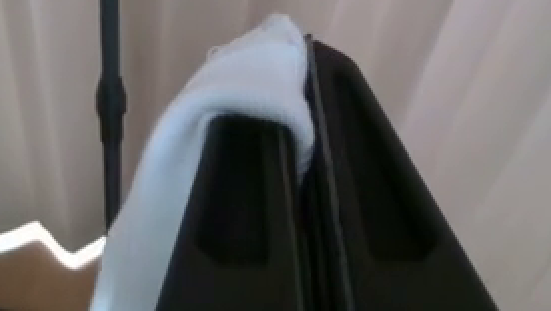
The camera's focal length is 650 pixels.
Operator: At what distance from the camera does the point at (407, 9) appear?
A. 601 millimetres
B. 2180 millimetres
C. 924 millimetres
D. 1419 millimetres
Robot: C.
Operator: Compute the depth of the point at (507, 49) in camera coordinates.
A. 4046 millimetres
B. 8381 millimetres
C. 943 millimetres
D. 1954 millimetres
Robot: C.
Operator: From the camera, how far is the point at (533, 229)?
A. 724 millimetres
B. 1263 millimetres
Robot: B.
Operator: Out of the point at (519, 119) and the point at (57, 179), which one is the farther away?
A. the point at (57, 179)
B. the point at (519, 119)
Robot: A.
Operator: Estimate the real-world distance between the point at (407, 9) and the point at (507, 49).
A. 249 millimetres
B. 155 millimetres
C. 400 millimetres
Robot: B.
